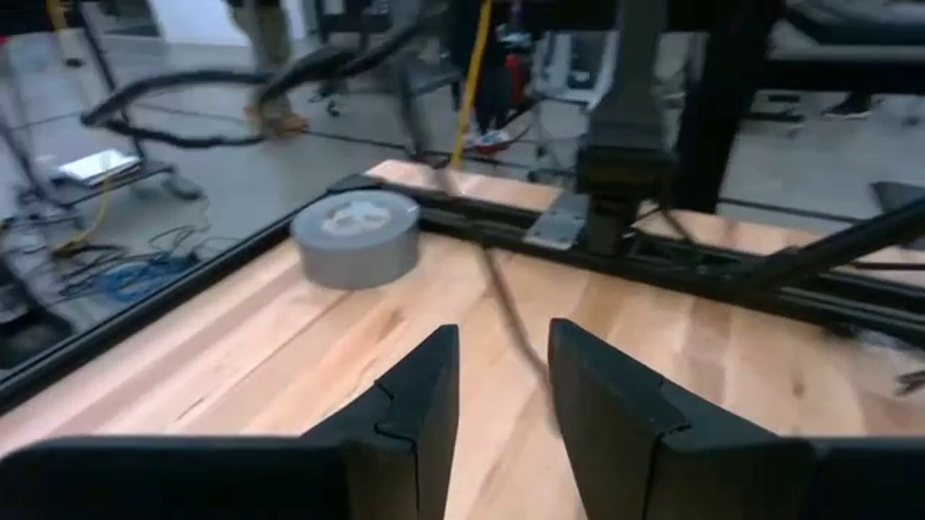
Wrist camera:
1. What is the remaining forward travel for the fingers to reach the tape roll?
36.2 centimeters
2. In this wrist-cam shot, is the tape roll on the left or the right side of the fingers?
left
